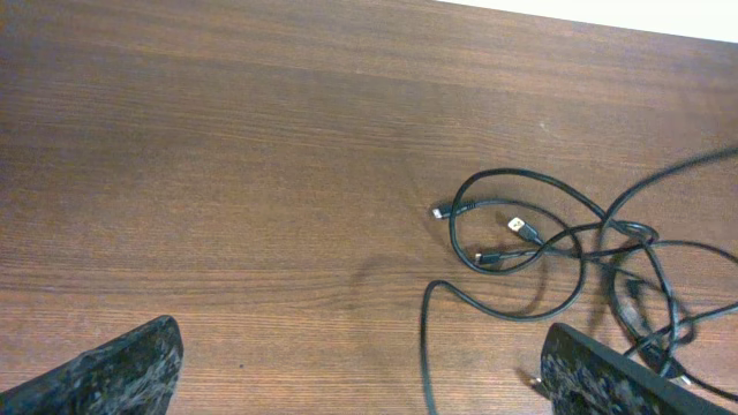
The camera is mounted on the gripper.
1. From where this photo was taken, how far away is the spot at pixel (x=505, y=17) (centimeters)? Return JSON.
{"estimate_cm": 53.3}
2. How far does the camera sit from the spot at pixel (x=314, y=181) (centimeters)? Return JSON.
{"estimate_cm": 39.0}
3. How far is the spot at pixel (x=338, y=121) away from the spot at pixel (x=220, y=205) (centimeters)? Return JSON.
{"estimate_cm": 15.7}
4. Looking at this photo, what's the depth of the spot at pixel (x=511, y=221) (centimeters)? Return JSON.
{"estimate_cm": 40.2}
5. I want to know how far the spot at pixel (x=338, y=121) is from the camera. Use centimeters. Return JSON.
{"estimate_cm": 42.3}
